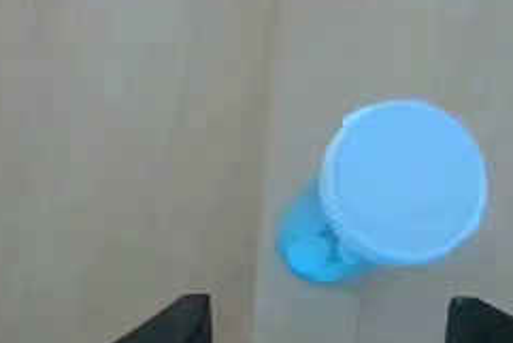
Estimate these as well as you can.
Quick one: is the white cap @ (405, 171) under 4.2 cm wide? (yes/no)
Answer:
Yes
